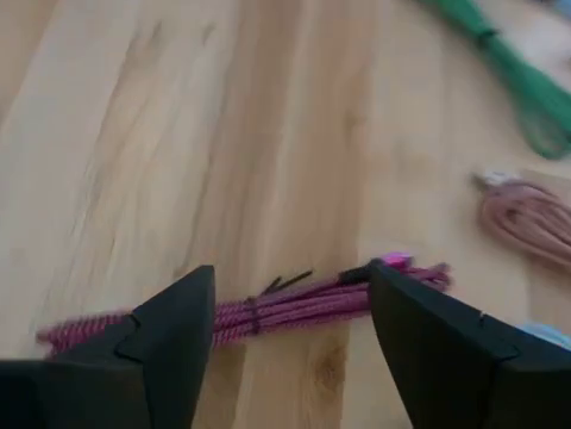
How far from the camera would you say the spot at pixel (207,31) is? No need to be exact. 208 millimetres
How far away from the viewer does the spot at pixel (295,328) sit? No need to be exact. 167 millimetres
Identify the one closer to the camera: the spot at pixel (533,29) or the spot at pixel (301,257). The spot at pixel (301,257)
